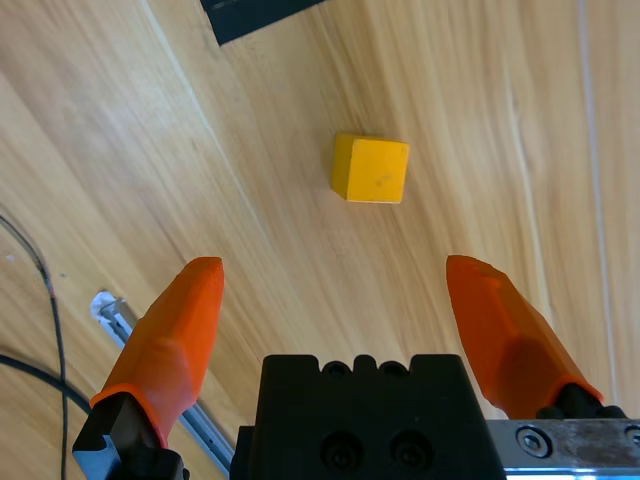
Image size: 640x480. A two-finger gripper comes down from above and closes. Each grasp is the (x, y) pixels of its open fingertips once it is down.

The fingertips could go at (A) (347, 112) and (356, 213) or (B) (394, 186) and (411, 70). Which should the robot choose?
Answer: A

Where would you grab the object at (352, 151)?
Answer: [[353, 218], [372, 108]]

